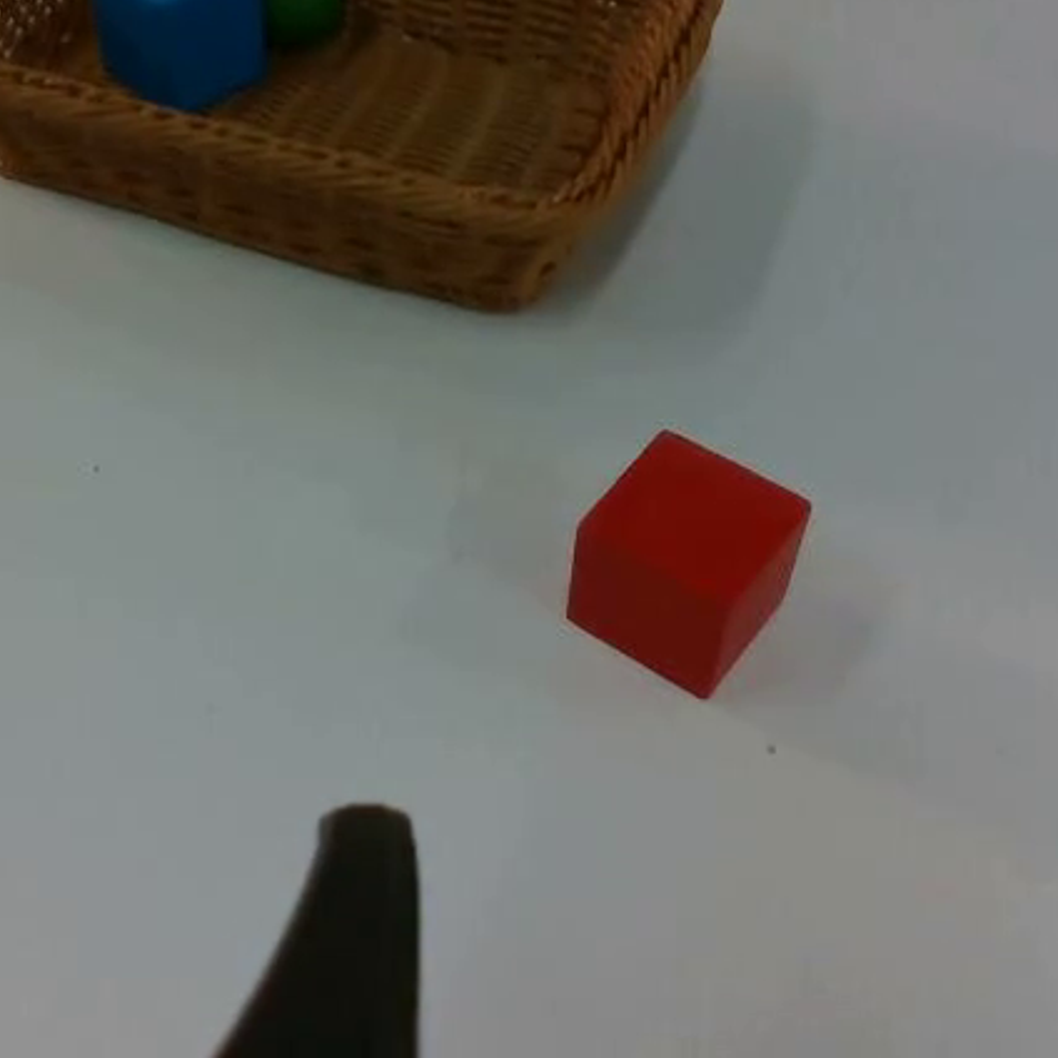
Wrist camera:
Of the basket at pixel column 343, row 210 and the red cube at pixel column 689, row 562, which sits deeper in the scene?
the basket
